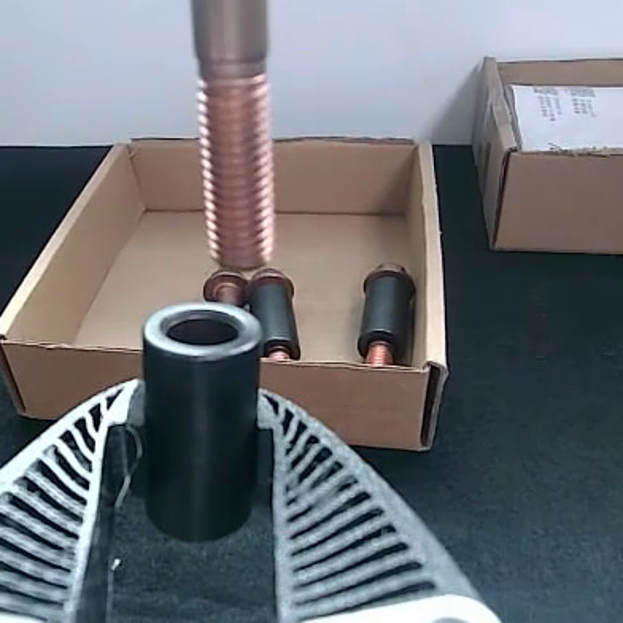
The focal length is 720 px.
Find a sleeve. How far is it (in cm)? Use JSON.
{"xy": [202, 474], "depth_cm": 11.7}
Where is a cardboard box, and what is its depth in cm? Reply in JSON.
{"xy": [73, 359], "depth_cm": 24.4}
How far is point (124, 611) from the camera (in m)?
0.215
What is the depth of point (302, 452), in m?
0.112
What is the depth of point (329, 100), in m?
0.404
